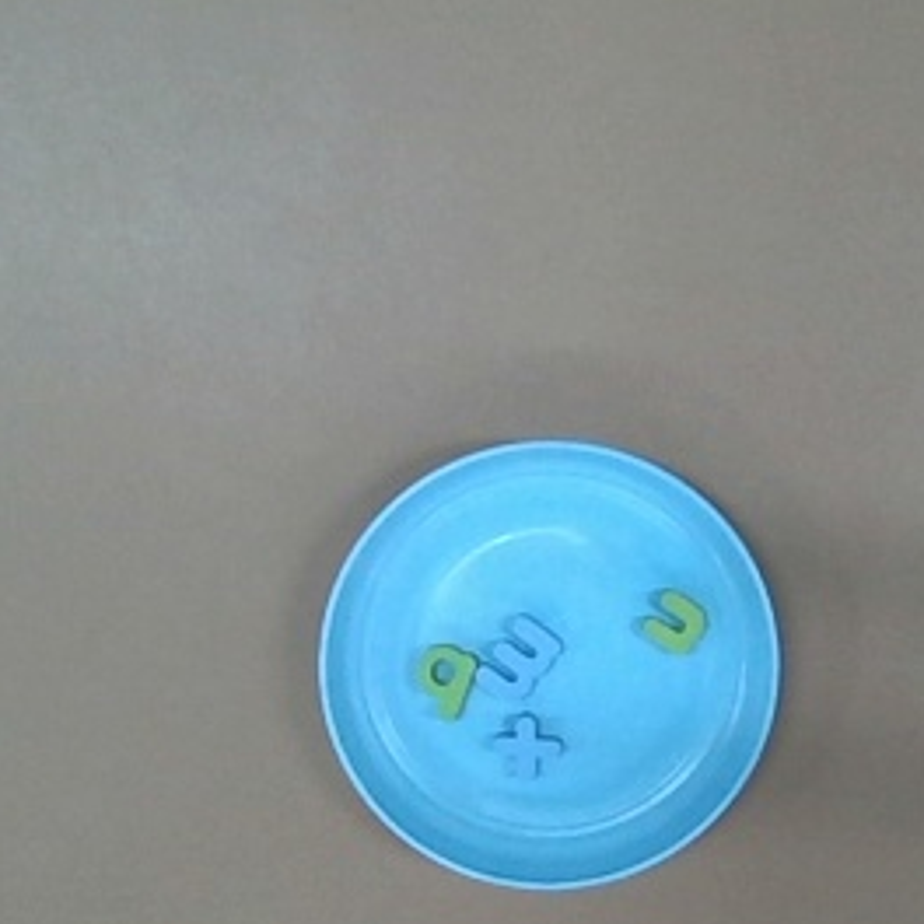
- the blue plate at (547, 656) width (mm): 200
- sensor-to-blue plate at (547, 656) distance (mm): 611
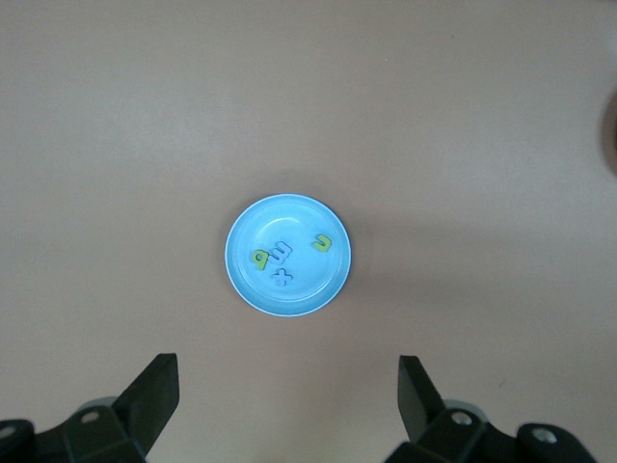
- sensor-to-blue plate at (287, 250) distance (mm): 614
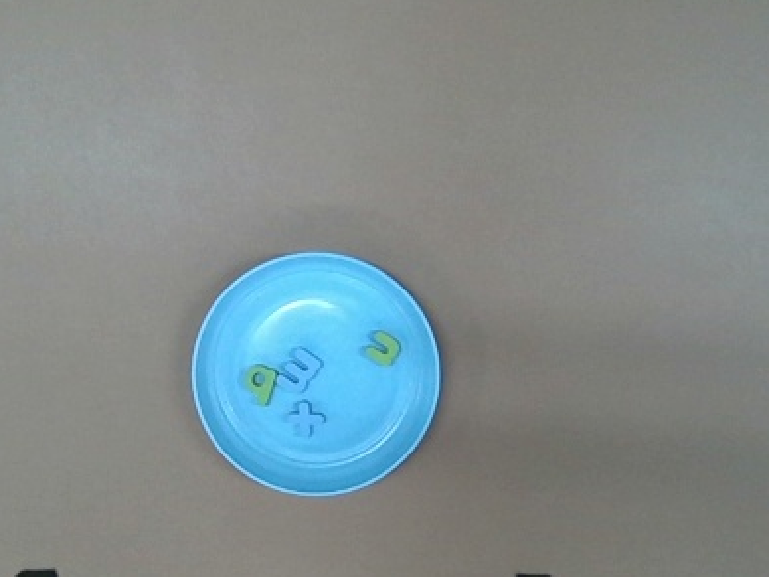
- sensor-to-blue plate at (317, 374) distance (mm): 638
